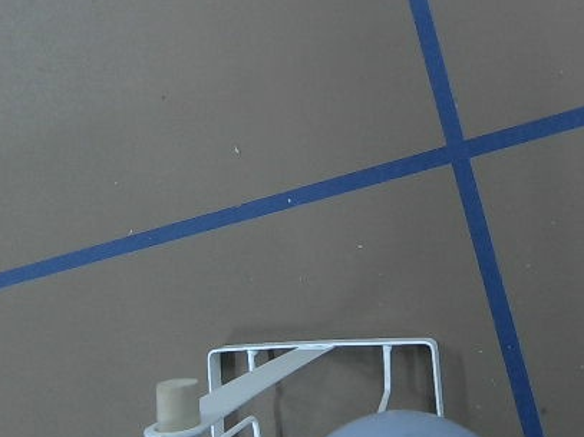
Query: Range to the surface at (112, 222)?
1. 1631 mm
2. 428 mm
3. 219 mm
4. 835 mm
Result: 2.
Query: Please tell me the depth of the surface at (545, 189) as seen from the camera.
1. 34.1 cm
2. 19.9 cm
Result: 1.
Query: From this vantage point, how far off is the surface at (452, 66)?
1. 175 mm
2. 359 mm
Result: 2.
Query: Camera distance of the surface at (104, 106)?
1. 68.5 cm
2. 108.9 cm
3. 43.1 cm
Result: 3.
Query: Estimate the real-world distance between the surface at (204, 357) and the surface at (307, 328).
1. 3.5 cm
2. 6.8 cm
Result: 2.
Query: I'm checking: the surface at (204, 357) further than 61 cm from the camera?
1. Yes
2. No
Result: 2.
